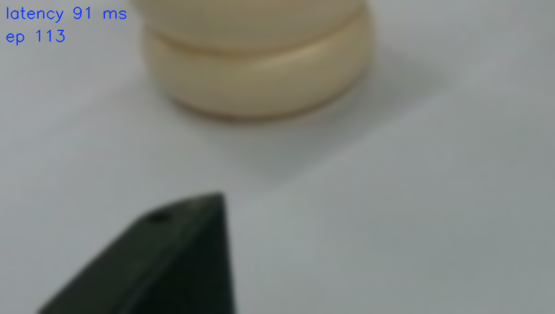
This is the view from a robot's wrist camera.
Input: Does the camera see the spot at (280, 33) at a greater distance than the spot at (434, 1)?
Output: no
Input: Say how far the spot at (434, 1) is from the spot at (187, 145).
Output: 16.5 cm
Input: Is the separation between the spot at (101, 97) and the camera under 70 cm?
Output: yes
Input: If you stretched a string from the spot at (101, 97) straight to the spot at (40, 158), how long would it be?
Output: 4.4 cm
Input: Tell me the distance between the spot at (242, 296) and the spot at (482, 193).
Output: 9.6 cm
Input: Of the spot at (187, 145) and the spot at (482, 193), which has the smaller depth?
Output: the spot at (482, 193)
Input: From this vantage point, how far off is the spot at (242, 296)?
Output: 23.0 cm
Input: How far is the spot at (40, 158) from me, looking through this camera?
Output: 30.0 cm
